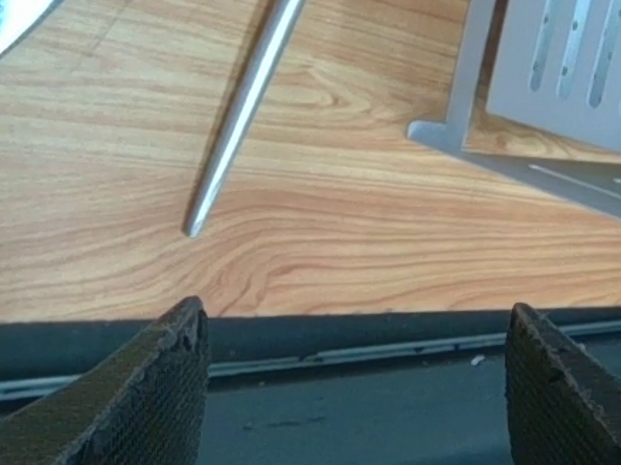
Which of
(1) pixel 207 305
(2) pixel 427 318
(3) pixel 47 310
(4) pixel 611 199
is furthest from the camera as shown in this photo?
(2) pixel 427 318

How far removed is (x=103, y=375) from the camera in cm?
11.0

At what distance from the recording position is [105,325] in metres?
0.304

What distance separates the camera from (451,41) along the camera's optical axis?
341mm

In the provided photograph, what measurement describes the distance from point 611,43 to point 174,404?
0.211 meters

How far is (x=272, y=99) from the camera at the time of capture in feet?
1.006

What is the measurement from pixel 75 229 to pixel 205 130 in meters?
0.051

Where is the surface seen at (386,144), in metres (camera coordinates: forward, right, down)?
(0.341, 0.029, -0.033)

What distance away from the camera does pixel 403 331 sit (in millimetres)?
382

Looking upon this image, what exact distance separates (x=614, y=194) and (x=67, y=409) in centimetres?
21.2

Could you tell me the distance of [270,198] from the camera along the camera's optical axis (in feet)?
1.051

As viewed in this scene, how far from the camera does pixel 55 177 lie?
27.6 centimetres

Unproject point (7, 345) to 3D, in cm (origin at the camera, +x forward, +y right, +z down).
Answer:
(28.9, -9.3, 3.5)

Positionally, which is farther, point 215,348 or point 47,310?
point 215,348

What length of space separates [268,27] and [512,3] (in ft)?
0.284

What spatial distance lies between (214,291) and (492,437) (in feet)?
0.589

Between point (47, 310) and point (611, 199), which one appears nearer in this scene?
point (611, 199)

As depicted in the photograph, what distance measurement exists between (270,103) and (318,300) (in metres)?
0.081

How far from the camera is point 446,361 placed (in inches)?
15.72

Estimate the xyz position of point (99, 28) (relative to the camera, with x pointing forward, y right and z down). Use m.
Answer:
(0.267, -0.061, -0.059)

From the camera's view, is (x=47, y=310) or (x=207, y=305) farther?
(x=207, y=305)

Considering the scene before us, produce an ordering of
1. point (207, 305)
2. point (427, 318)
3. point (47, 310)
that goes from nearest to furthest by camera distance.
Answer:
point (47, 310), point (207, 305), point (427, 318)

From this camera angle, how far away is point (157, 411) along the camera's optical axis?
11.0 centimetres
